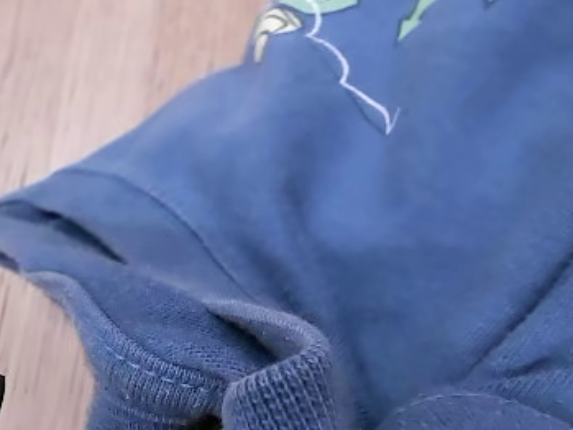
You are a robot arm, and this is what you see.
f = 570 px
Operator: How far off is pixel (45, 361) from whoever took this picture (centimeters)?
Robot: 17.7 centimeters
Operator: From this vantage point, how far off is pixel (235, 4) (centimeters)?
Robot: 21.2 centimeters
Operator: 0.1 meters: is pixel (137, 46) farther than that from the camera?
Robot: yes
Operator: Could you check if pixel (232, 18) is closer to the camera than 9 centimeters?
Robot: no
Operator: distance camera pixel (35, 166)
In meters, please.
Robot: 0.198 meters
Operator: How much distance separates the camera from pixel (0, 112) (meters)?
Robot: 0.206 meters
